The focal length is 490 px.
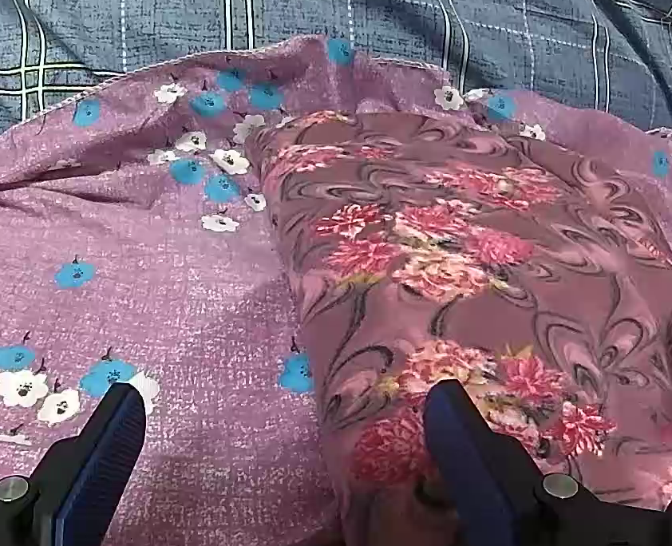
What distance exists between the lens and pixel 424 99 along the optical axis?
335 mm

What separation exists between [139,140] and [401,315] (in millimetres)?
227

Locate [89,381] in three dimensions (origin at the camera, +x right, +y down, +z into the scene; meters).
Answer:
(-0.101, 0.045, 0.187)

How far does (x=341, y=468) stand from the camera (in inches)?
5.30

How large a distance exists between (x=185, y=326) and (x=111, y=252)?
7.7cm

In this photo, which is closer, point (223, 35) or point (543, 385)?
point (543, 385)

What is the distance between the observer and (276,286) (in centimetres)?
24.0

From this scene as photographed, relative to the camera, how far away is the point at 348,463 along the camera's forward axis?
133 mm

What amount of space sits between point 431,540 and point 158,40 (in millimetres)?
316

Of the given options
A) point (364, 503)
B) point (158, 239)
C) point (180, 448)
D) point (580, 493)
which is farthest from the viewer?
point (158, 239)

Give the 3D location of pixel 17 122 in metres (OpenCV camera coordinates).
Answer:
(-0.212, -0.102, 0.280)

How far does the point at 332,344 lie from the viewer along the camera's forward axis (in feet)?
0.54

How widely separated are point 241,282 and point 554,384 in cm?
15.3

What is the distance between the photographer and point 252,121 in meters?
0.32

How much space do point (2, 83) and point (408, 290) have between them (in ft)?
0.98

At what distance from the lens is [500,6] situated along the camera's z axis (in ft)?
1.16

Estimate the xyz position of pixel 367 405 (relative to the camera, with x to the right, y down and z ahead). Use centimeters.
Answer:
(0.9, 3.8, 14.2)

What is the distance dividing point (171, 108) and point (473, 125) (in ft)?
0.67

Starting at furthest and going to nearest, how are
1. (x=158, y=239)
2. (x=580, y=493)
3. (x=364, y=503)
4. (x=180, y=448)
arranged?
1. (x=158, y=239)
2. (x=180, y=448)
3. (x=364, y=503)
4. (x=580, y=493)

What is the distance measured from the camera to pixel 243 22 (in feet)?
1.00

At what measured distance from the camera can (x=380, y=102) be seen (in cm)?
32.6

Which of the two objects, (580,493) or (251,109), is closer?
(580,493)

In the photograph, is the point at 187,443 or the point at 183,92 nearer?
the point at 187,443
